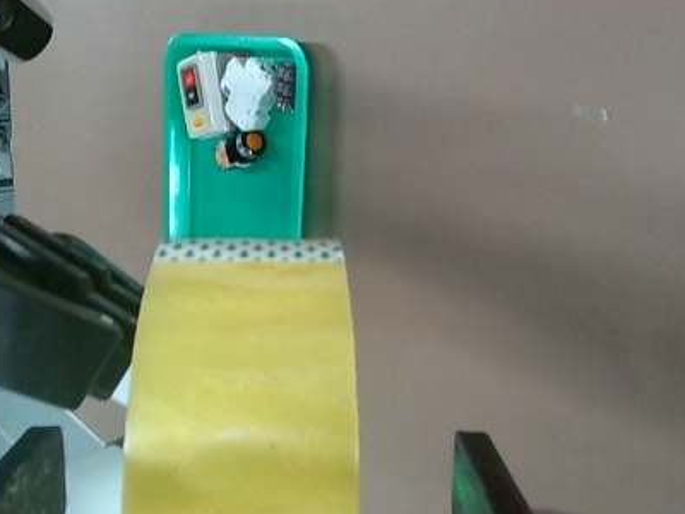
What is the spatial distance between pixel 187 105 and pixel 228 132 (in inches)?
2.76

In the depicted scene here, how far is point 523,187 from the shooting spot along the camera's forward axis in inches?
23.61

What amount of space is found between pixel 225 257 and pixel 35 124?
3.943 ft

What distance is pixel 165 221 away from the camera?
3.059 ft

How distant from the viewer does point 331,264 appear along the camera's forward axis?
197 mm

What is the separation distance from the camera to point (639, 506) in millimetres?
589

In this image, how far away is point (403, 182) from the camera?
68.5 centimetres

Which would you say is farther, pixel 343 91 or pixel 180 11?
pixel 180 11

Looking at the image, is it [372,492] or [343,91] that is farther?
[372,492]

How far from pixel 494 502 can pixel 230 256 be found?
108mm

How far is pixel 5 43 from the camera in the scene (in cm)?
24.4

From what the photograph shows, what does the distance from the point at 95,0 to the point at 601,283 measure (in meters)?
0.873

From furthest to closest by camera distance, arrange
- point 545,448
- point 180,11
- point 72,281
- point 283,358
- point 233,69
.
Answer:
point 180,11, point 233,69, point 545,448, point 72,281, point 283,358

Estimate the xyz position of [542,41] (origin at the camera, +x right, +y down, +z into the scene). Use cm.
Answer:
(17.0, -18.3, 55.9)

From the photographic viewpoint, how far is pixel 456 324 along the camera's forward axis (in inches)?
26.68

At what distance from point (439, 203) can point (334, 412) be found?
0.504 metres

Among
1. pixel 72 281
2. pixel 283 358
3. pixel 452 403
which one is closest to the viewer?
pixel 283 358

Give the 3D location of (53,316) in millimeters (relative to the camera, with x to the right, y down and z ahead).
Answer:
(-106, 22, 241)

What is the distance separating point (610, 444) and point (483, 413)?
0.123m

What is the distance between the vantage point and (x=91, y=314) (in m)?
0.252

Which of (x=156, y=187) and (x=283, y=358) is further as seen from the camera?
(x=156, y=187)

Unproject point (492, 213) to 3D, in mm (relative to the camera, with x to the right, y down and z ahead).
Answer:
(139, -42, 625)

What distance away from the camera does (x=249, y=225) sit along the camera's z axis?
855mm
